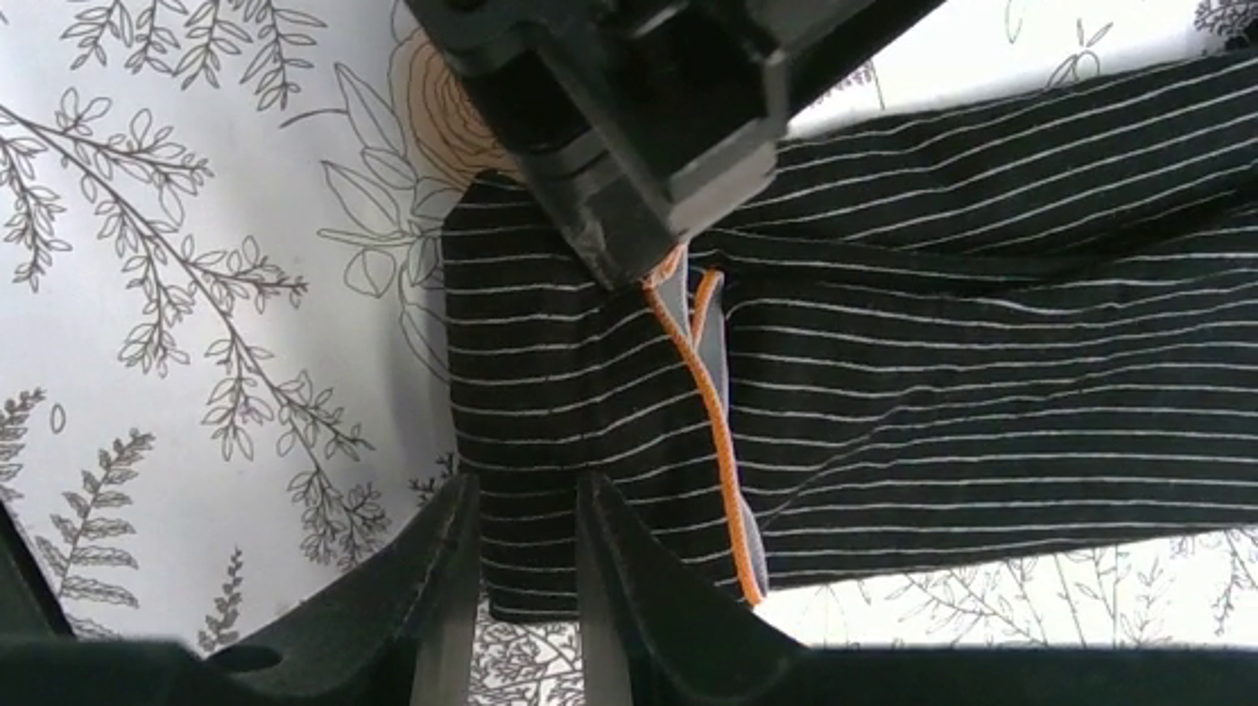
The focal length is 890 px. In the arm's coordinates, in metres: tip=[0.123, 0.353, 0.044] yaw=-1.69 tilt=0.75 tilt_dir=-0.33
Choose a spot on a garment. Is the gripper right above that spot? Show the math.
Garment: at (989, 302)
Going straight down, the gripper lands at: (522, 490)
Offset right in the picture: about 0.085 m
Offset up in the picture: about 0.031 m
Picture right, in the arm's axes = (cos(yaw), sin(yaw)) = (cos(-1.69), sin(-1.69)) = (-0.119, -0.993)
Picture up, in the arm's axes = (-sin(yaw), cos(yaw)) = (0.993, -0.119)
Move = offset right * picture right + offset up * picture up = 0.085 * (-0.119, -0.993) + 0.031 * (0.993, -0.119) = (0.021, -0.088) m
Goal = tip + move = (0.123, 0.353) + (0.021, -0.088) = (0.144, 0.265) m
Length of the move = sqrt(0.021^2 + (-0.088)^2) = 0.090 m
Lined up (within 0.02 m)? 0.090 >= 0.02, so no
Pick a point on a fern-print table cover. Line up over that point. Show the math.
Fern-print table cover: at (143, 145)
Going straight down, the gripper lands at: (522, 490)
Offset right in the picture: about -0.063 m
Offset up in the picture: about 0.059 m
Picture right, in the arm's axes = (cos(yaw), sin(yaw)) = (cos(-1.69), sin(-1.69)) = (-0.119, -0.993)
Picture up, in the arm's axes = (-sin(yaw), cos(yaw)) = (0.993, -0.119)
Move = offset right * picture right + offset up * picture up = -0.063 * (-0.119, -0.993) + 0.059 * (0.993, -0.119) = (0.066, 0.056) m
Goal = tip + move = (0.123, 0.353) + (0.066, 0.056) = (0.189, 0.409) m
Length of the move = sqrt(0.066^2 + 0.056^2) = 0.087 m
Lined up to begin with (within 0.02 m)? 0.087 >= 0.02, so no
